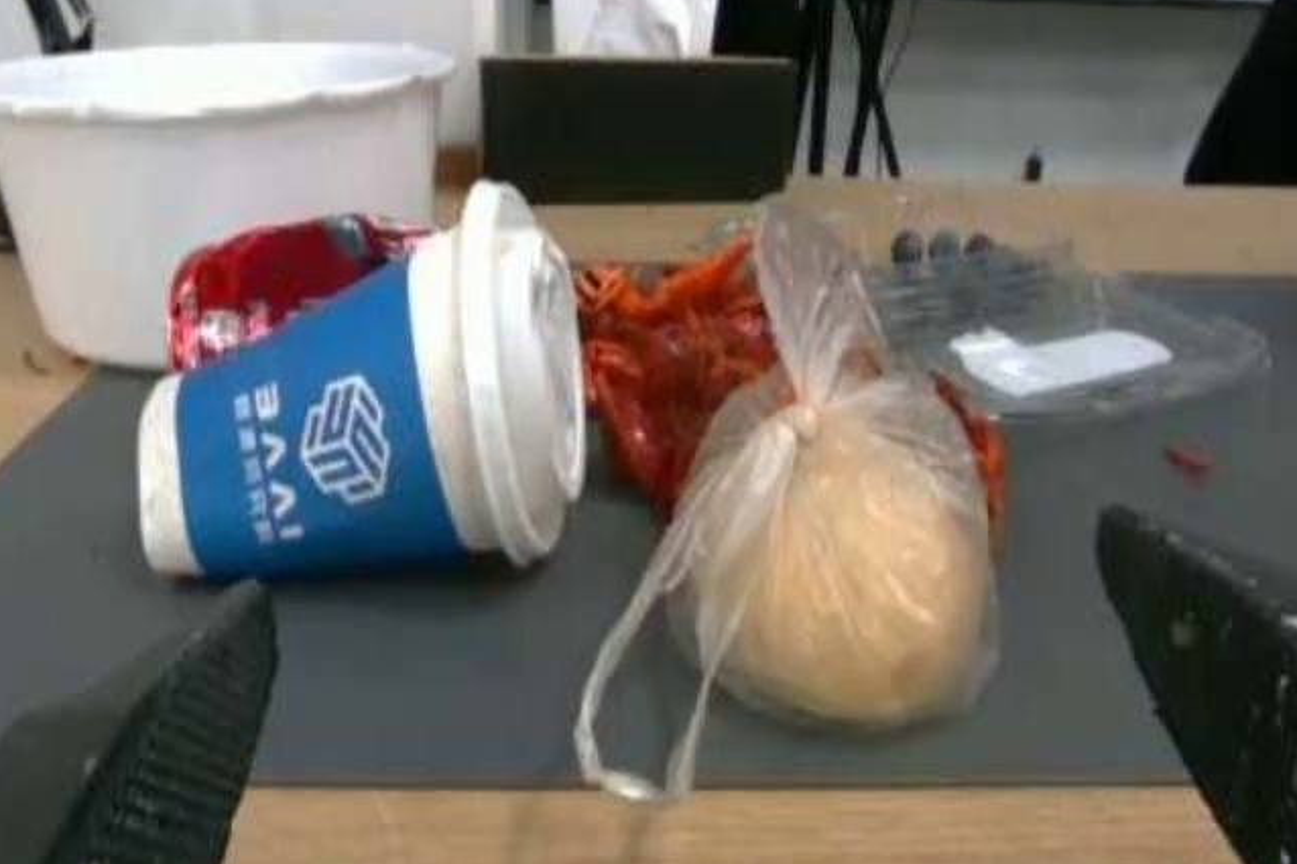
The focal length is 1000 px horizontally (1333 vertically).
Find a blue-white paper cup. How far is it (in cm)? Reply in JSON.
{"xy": [362, 403], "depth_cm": 28.0}
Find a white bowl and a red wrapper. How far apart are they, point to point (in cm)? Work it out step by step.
White bowl: at (200, 169), depth ≈ 39.7 cm
Red wrapper: at (265, 281), depth ≈ 36.2 cm
Offset across the image ≈ 5.4 cm
Depth offset = 39.7 − 36.2 = 3.5 cm
Straight-line distance = √(offset across the image² + depth offset²) = √(5.4² + 3.5²) = 6.4 cm
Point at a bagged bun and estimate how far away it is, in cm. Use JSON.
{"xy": [842, 566], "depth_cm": 24.8}
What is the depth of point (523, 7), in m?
0.846
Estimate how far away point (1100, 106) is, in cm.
274.8
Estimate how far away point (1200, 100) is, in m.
2.749
